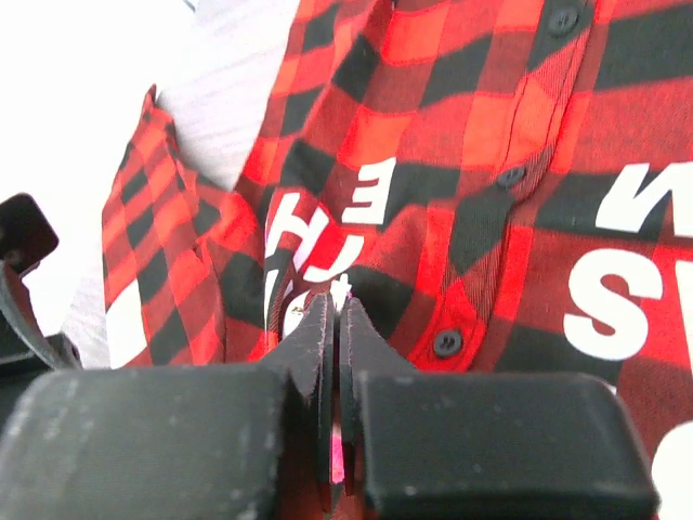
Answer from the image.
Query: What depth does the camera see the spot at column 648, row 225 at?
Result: I'd estimate 13.3 cm.
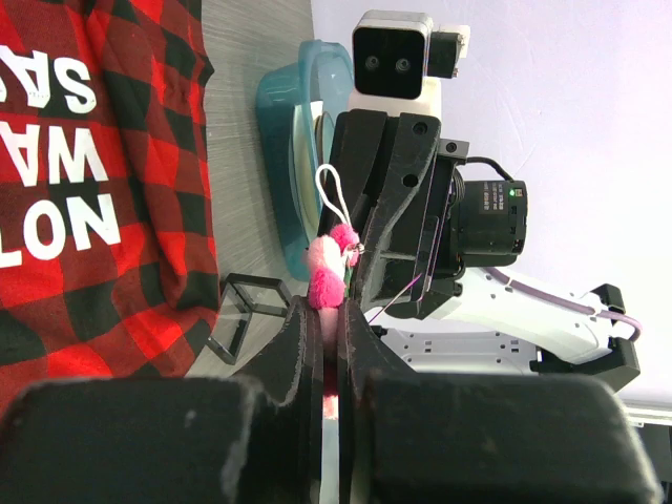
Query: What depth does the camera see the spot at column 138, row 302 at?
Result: I'd estimate 33.3 cm.
